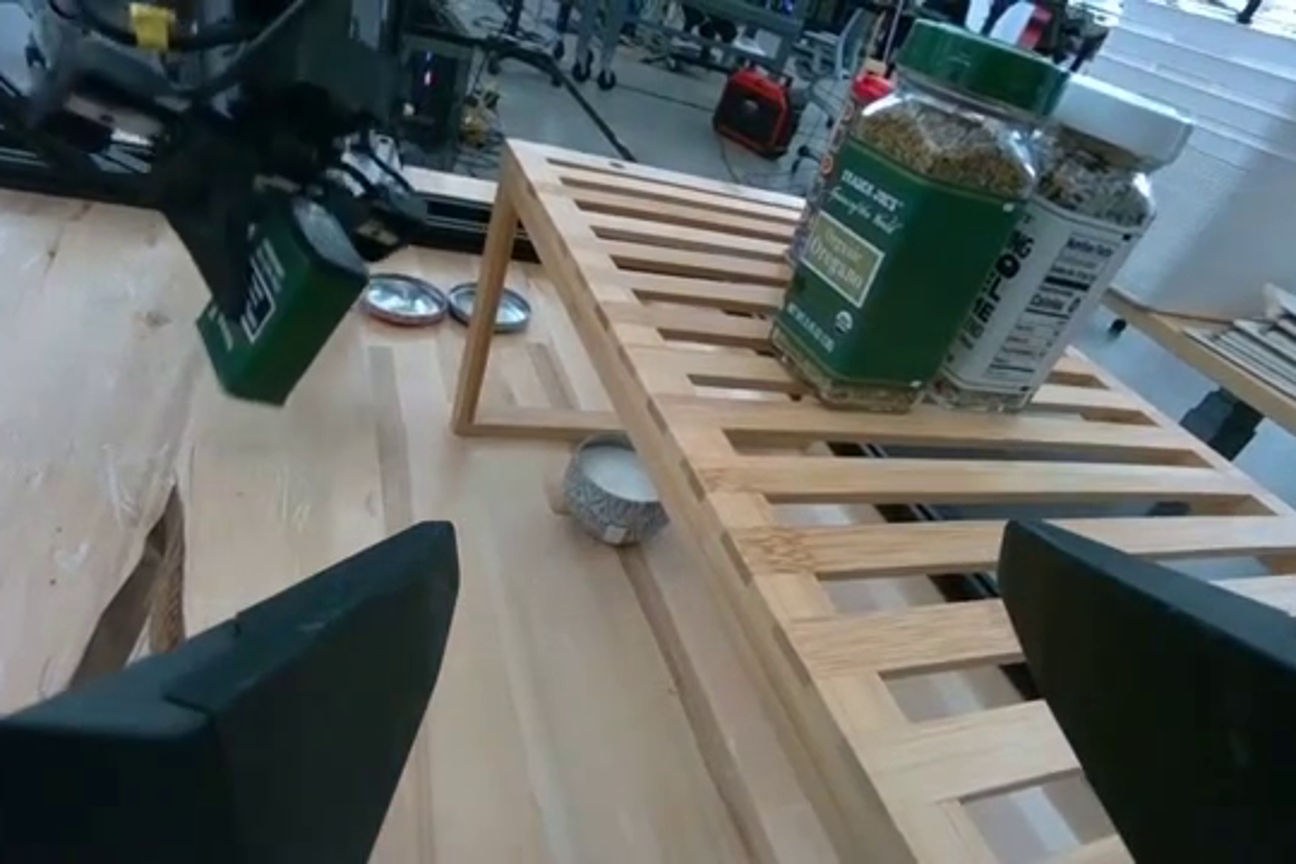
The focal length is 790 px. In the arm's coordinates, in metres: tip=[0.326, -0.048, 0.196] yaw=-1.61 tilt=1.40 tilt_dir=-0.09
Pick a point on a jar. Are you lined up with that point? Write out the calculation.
Jar: at (932, 183)
Going straight down, the gripper lands: below the picture
Error right in the picture ≈ 0.054 m
Error up in the picture ≈ 0.128 m
Picture right, in the arm's axes = (cos(yaw), sin(yaw)) = (cos(-1.61), sin(-1.61)) = (-0.039, -0.999)
Picture up, in the arm's axes = (-sin(yaw), cos(yaw)) = (0.999, -0.039)
Move = error right × picture right + error up × picture up = 0.054 × (-0.039, -0.999) + 0.128 × (0.999, -0.039) = (0.126, -0.059) m
Target = tip + move = (0.326, -0.048) + (0.126, -0.059) = (0.452, -0.107) m
Distance to move = √(0.126² + (-0.059)²) = 0.139 m
Lined up (within 0.02 m)? 0.139 ≥ 0.02, so no
